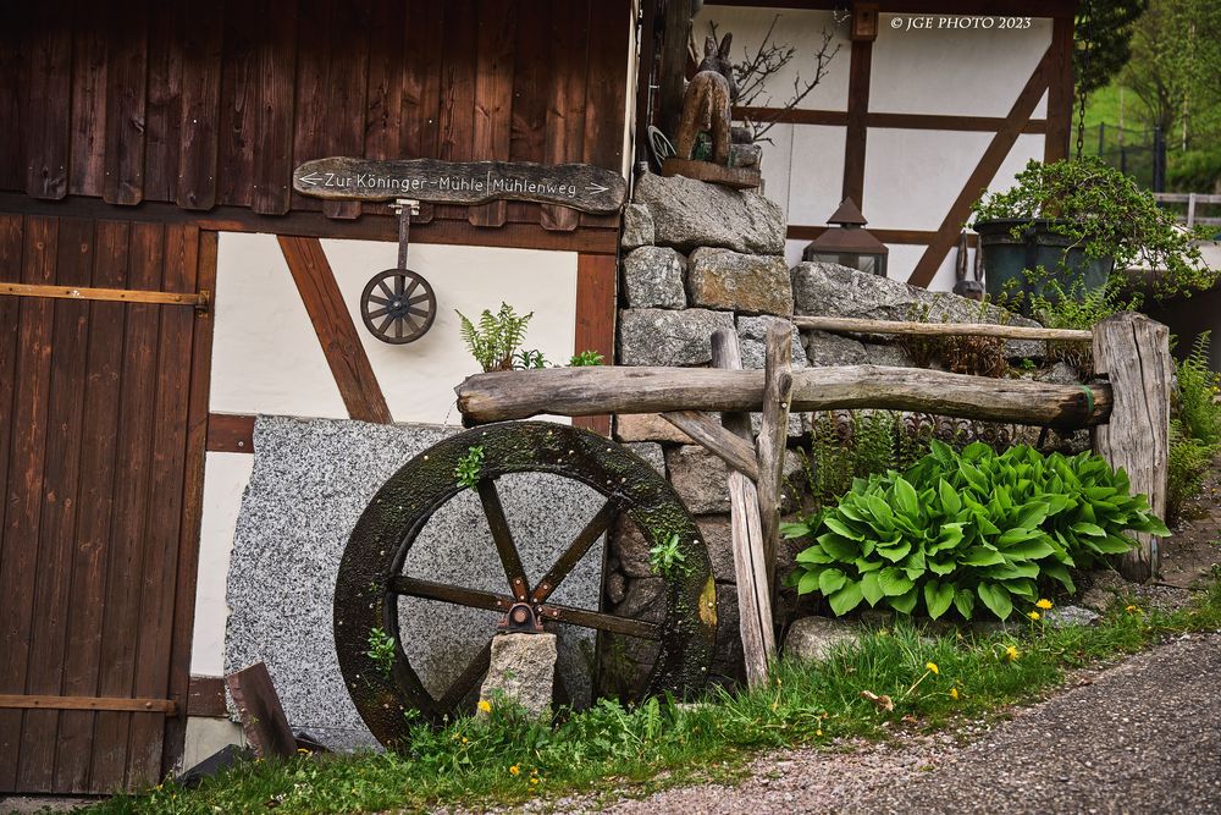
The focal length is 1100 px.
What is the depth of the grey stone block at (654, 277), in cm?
518.8
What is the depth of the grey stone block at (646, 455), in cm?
510.5
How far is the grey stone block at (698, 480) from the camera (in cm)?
516.4
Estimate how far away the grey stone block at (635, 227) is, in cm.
521.5
